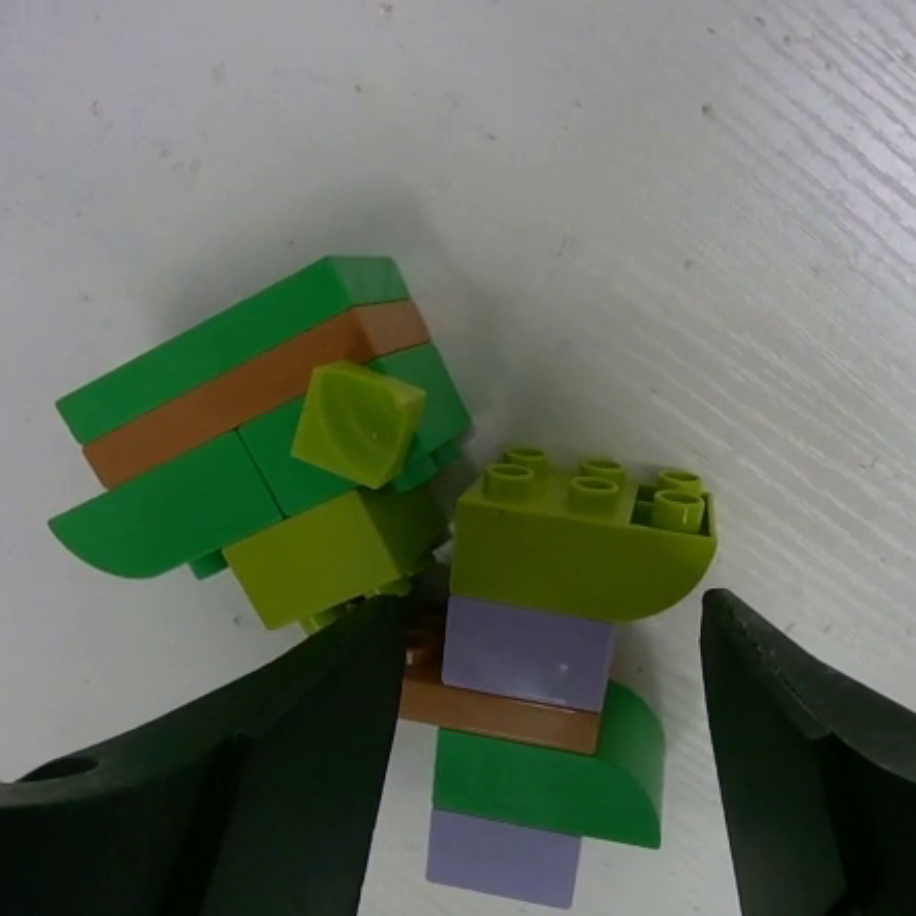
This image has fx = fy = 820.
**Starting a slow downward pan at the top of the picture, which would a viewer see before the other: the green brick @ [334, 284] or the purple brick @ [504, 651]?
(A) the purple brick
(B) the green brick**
B

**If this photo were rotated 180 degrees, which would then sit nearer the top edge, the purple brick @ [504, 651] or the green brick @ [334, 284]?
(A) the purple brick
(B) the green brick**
A

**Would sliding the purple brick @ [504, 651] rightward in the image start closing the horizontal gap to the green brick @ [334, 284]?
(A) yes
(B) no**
B

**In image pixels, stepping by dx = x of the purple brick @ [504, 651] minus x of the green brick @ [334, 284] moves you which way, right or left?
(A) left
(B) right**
B

